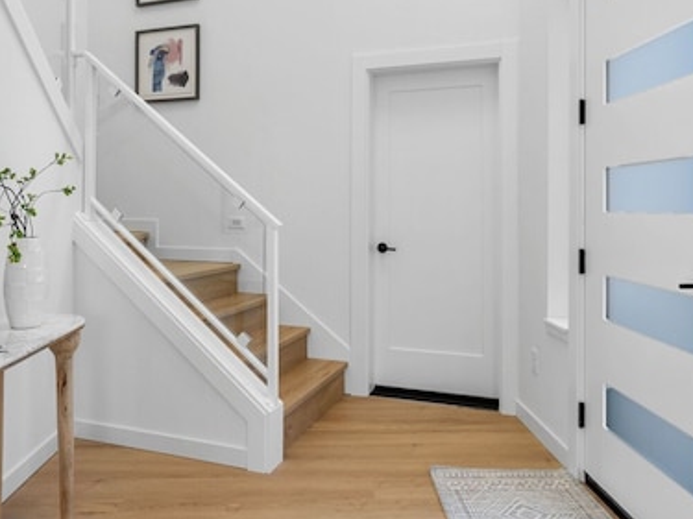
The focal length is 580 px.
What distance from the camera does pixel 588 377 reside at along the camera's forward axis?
2.53m

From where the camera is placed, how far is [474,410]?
11.3ft

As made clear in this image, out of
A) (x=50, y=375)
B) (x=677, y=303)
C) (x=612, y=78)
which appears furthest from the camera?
(x=50, y=375)

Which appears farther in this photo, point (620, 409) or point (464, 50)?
point (464, 50)

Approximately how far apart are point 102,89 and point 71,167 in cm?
48

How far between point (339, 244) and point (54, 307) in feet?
5.49

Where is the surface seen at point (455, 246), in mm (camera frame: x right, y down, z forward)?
(661, -89, 3579)

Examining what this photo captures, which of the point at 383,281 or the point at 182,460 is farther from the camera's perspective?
the point at 383,281

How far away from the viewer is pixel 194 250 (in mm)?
2920

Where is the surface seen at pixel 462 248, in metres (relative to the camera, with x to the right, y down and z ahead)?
(0.70, -0.08, 3.57)

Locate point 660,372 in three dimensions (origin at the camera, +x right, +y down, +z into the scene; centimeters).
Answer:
(104, 36, 201)

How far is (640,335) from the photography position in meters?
2.13

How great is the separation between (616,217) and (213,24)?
2869 millimetres

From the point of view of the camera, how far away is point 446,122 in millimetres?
3538

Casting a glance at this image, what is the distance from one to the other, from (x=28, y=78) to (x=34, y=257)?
85 cm

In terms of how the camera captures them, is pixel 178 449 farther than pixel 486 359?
No

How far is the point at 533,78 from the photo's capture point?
305 cm

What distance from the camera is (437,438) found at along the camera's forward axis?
119 inches

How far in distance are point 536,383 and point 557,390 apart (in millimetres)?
256

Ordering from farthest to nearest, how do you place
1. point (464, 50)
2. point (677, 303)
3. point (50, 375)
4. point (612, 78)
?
1. point (464, 50)
2. point (50, 375)
3. point (612, 78)
4. point (677, 303)

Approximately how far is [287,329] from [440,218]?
3.87 ft

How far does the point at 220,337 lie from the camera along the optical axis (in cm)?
271

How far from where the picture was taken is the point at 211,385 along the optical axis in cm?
264
